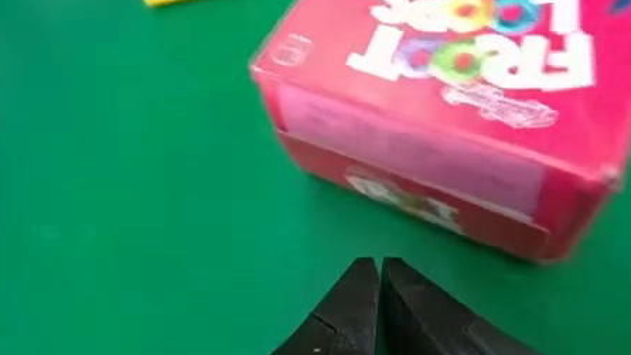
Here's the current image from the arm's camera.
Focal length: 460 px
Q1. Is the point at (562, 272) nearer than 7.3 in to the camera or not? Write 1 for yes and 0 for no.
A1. 1

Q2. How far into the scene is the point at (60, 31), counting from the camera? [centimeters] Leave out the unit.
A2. 20.3

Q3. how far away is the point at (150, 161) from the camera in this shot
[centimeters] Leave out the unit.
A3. 15.0

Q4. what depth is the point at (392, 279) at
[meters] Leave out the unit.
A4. 0.090

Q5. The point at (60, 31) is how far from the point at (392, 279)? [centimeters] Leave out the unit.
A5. 18.5

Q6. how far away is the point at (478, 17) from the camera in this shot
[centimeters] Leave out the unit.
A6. 9.2

